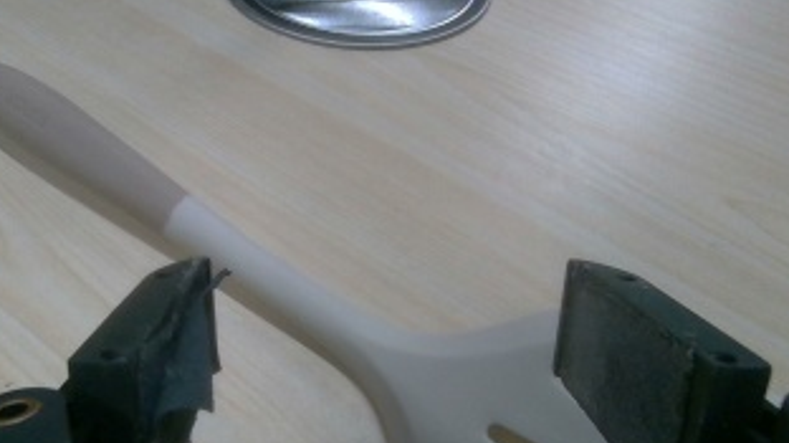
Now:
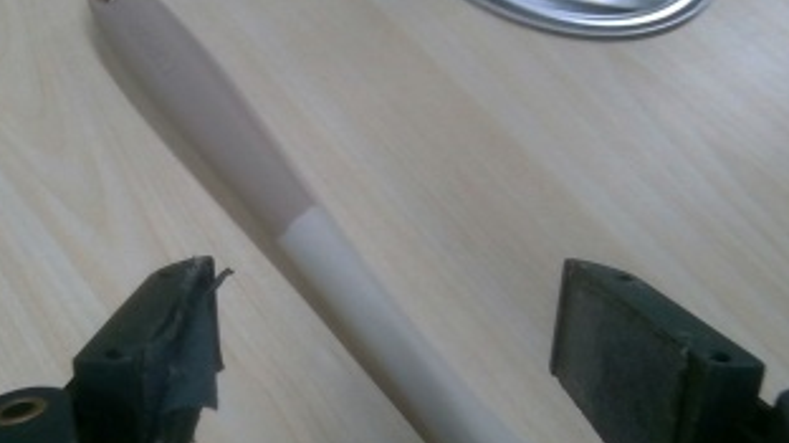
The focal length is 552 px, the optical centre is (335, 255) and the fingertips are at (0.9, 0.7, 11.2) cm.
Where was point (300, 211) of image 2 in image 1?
[176, 201]
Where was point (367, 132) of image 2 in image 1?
[231, 144]
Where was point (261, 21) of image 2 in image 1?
[125, 81]
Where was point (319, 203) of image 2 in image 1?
[198, 199]
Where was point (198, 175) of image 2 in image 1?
[89, 203]
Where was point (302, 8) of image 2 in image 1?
[159, 68]
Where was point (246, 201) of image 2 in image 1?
[134, 212]
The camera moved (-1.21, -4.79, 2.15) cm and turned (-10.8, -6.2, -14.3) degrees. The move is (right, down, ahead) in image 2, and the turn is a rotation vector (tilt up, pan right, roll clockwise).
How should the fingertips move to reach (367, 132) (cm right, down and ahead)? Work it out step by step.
Same point in image 1: (231, 144)
Lens distortion: small
Corrected for the turn = (231, 144) rotated by (10.8, 6.2, 14.3) degrees = (332, 17)
Shift in y = 17 - 132 = -115 px
Pixels from centre = 17 - 255 = -238 px
Depth = (focal length * move down - pixels from centre * move ahead) / shift = (552 * (-4.79) - (-238) * 2.15) / (-115) = (-2644.08 - (-511.7)) / (-115) = -2132.38 / (-115) = 18.5 cm
Right of the camera = (x - centre x) * depth / focal length = (367 - 335) * 18.5 / 552 = 1.1 cm
Down from the camera = (y - centre y) * depth / focal length = (132 - 255) * 18.5 / 552 = -4.1 cm
Offset = (right, down, depth) - fingertips = (1.1, -4.1, 18.5) - (0.9, 0.7, 11.2) = (0.2, -4.8, 7.3) cm
Between the fingers? no
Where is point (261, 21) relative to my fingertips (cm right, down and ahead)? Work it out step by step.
Same point in image 1: (125, 81)
Lens distortion: small
Corrected for the turn = (125, 81) rotated by (10.8, 6.2, 14.3) degrees = (240, -77)
Shift in y = -77 - 21 = -98 px
Pixels from centre = -77 - 255 = -332 px
Depth = (focal length * move down - pixels from centre * move ahead) / shift = (552 * (-4.79) - (-332) * 2.15) / (-98) = (-2644.08 - (-713.8)) / (-98) = -1930.28 / (-98) = 19.7 cm
Right of the camera = (x - centre x) * depth / focal length = (261 - 335) * 19.7 / 552 = -2.6 cm
Down from the camera = (y - centre y) * depth / focal length = (21 - 255) * 19.7 / 552 = -8.4 cm
Offset = (right, down, depth) - fingertips = (-2.6, -8.4, 19.7) - (0.9, 0.7, 11.2) = (-3.5, -9.1, 8.5) cm
Between the fingers? no
